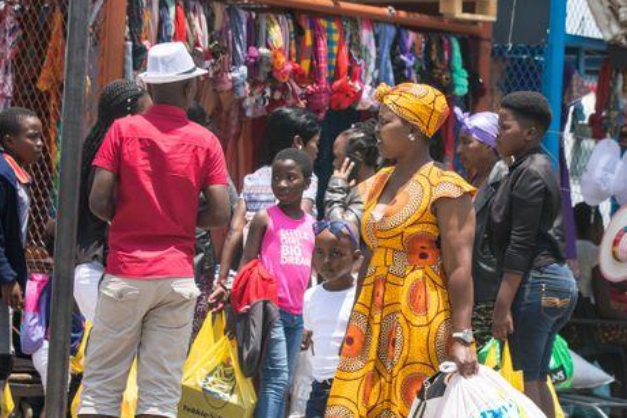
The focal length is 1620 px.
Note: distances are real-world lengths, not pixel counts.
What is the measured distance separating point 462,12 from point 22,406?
431 centimetres

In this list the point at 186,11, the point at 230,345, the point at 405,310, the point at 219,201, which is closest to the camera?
the point at 405,310

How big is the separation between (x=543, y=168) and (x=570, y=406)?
3897 mm

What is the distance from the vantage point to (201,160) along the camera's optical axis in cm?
706

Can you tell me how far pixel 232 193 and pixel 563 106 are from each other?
5512 mm

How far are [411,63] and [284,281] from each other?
3.52 meters

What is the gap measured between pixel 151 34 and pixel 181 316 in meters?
3.44

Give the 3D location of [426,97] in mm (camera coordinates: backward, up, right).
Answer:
(-6085, 421, 425)

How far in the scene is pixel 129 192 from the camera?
6.95m

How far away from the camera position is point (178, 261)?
6987 mm

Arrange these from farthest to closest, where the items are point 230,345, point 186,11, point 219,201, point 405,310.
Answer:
point 186,11, point 230,345, point 219,201, point 405,310

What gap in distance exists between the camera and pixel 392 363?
587 centimetres

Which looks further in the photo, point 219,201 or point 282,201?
point 282,201

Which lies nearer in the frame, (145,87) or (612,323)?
(145,87)

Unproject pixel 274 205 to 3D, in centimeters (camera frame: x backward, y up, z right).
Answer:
(-867, 2, -20)

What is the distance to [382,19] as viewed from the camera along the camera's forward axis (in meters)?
11.5

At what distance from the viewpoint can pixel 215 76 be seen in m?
10.6

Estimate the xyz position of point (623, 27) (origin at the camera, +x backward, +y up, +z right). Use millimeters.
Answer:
(-11926, 1346, 2300)

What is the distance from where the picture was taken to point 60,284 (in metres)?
6.45

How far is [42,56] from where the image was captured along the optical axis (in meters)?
11.0

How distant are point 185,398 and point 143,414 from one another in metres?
1.43

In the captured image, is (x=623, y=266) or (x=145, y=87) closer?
(x=145, y=87)

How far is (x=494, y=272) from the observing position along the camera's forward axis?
8.22m
